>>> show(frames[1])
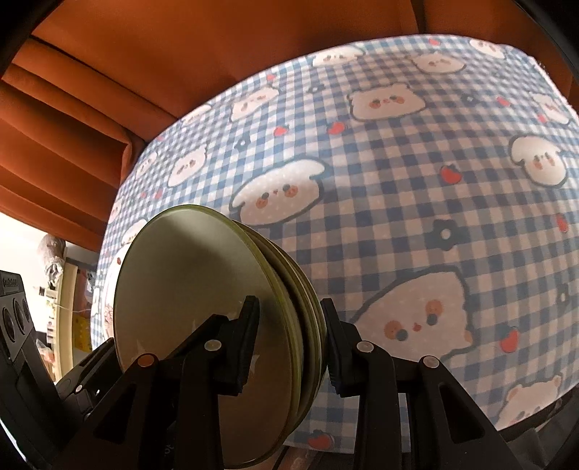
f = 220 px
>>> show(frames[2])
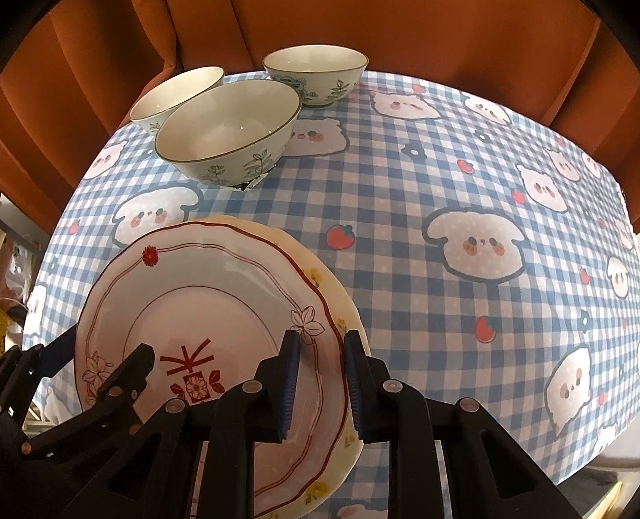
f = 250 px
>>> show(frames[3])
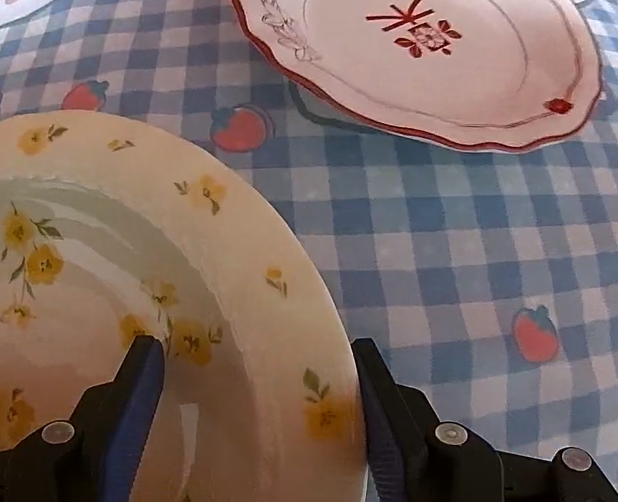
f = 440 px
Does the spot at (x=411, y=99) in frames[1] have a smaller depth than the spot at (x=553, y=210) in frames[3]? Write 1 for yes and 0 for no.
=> 0
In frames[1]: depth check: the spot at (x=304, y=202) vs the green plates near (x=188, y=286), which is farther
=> spot at (x=304, y=202)
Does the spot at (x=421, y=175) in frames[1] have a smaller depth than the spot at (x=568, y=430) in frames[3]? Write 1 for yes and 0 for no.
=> 0
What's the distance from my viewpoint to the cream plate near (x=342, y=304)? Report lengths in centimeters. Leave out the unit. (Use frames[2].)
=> 11.9
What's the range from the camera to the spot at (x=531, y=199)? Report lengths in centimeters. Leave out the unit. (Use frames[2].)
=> 23.0
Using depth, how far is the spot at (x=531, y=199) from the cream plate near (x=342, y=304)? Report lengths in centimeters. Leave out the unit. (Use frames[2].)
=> 29.7
